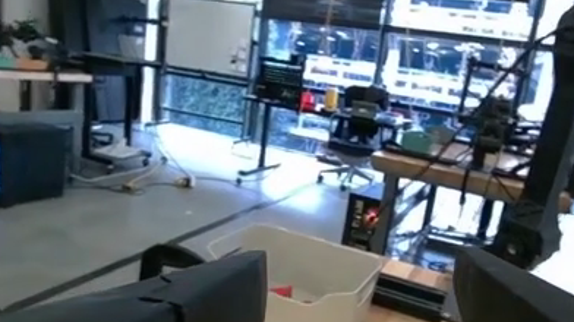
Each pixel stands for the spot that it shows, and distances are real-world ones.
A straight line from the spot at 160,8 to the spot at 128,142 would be five feet long.
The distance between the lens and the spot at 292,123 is seventeen feet.
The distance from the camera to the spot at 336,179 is sixteen feet.
